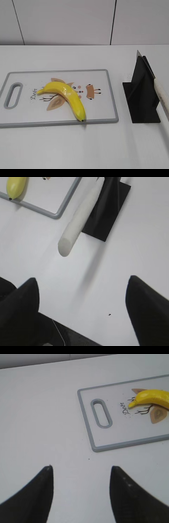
<question>Left of the end effector or right of it, where's the cutting board at (88,417)?</question>
<answer>right</answer>
<question>Left of the end effector or right of it, where's the banana at (162,401)?</question>
<answer>right</answer>
<question>How far does the cutting board at (88,417) lie from the point of view of this shot?</question>
<answer>453mm</answer>
